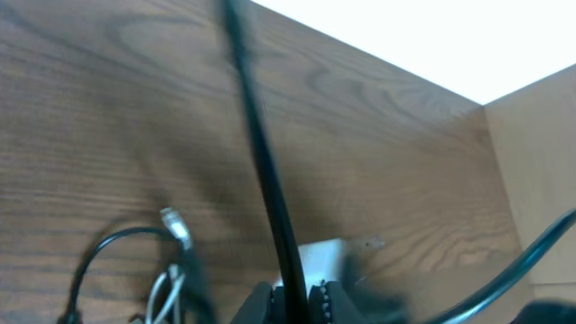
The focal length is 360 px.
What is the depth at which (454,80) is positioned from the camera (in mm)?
717

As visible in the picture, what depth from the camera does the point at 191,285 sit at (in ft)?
0.990

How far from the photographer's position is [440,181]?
0.611 m

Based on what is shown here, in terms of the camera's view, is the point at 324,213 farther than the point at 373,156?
No

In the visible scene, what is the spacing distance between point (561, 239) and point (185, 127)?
74.8 cm

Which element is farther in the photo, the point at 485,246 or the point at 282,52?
the point at 485,246

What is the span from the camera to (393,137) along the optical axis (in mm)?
562

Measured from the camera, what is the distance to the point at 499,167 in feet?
2.604

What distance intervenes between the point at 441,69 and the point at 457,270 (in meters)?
0.366

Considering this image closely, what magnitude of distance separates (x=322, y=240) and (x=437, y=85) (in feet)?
1.562

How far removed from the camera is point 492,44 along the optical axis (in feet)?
2.028

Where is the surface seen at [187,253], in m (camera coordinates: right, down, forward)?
(-0.086, 0.079, 0.308)

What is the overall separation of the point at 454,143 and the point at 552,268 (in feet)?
1.062

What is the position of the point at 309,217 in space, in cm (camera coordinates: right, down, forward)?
(2.4, 6.3, 40.5)

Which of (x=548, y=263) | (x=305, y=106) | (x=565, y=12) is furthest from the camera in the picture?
(x=548, y=263)

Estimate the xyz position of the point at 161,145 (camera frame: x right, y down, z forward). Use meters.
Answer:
(-0.113, -0.015, 0.326)

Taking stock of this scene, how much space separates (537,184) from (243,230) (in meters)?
0.680

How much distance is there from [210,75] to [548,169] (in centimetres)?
70.7

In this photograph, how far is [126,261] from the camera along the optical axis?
0.912ft

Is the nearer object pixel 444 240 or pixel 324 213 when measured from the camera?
pixel 324 213

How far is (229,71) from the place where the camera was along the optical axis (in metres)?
0.400

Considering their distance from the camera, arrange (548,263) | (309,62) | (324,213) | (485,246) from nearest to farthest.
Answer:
(324,213), (309,62), (485,246), (548,263)

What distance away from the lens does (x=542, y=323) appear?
0.140 metres
